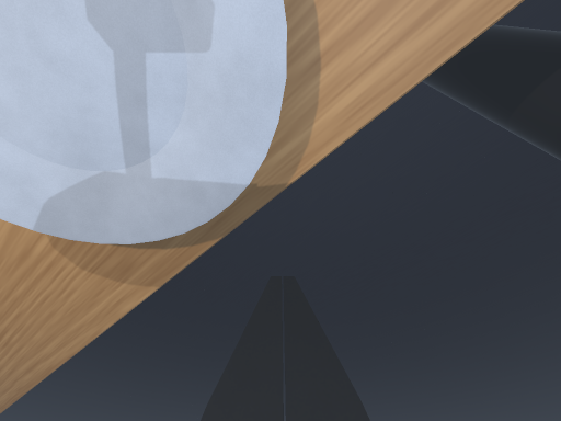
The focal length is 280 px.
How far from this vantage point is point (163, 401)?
7.610ft

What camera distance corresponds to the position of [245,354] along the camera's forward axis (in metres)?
0.080

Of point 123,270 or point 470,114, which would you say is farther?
point 470,114

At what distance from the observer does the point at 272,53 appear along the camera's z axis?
13.8 cm

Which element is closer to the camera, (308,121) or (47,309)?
(308,121)

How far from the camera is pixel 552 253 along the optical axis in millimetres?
1255

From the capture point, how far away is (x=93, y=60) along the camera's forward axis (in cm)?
15.4

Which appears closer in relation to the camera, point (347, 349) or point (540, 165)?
point (540, 165)

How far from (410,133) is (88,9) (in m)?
0.963

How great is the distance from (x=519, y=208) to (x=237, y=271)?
1.223 m

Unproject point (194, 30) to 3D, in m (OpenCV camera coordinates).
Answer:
(-0.044, -0.093, 0.143)

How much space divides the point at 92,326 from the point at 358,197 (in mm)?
943

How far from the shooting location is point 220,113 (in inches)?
6.46

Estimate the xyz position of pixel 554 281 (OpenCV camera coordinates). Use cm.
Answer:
(134.4, 34.6, 136.5)

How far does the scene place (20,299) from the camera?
0.293m

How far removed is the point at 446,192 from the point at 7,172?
120.2 cm

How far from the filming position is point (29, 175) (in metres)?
0.193
